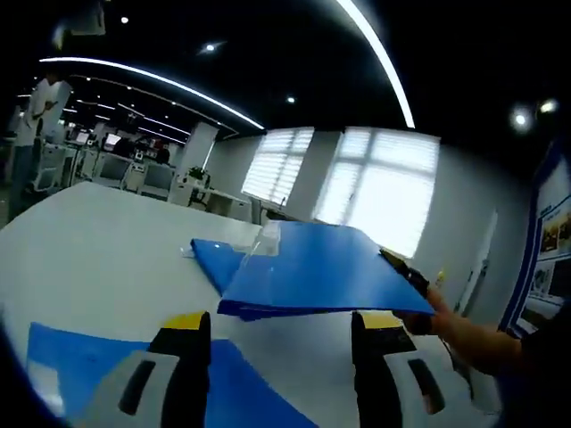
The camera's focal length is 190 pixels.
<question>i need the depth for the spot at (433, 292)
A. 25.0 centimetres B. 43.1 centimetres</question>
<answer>A.</answer>
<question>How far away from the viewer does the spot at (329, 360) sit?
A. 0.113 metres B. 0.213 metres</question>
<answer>B.</answer>
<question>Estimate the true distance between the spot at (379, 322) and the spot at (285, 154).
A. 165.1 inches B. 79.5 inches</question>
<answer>A.</answer>
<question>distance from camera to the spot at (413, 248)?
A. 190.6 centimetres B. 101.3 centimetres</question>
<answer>A.</answer>
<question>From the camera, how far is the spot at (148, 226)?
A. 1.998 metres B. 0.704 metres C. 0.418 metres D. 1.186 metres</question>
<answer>C.</answer>
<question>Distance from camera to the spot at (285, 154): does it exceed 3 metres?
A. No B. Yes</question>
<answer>B.</answer>
